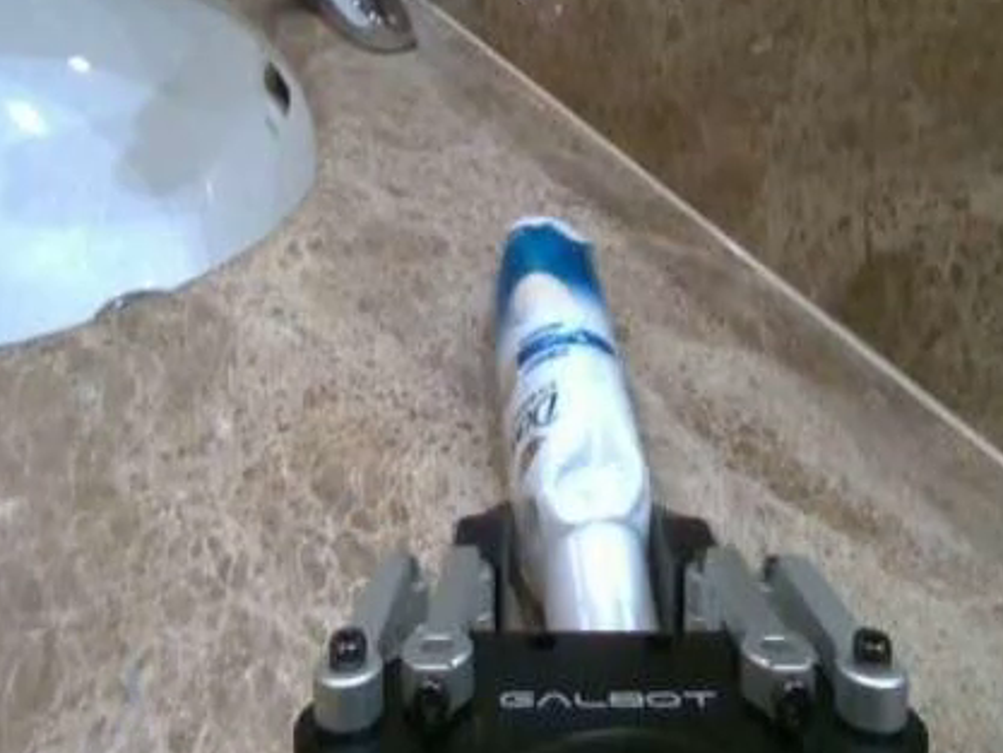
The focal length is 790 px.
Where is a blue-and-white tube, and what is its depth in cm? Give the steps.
Position in the image: (564, 419)
Edge pixels: (504, 432), (635, 418)
Size in pixels = √((635 − 504)² + (432 − 418)²) = 132 px
True size ≈ 3.7 cm
Depth = focal length × true size / size in pixels = 790 × 3.7 / 132 = 22.1 cm
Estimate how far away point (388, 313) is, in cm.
29.8
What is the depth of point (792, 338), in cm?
32.8
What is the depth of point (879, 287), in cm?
31.8
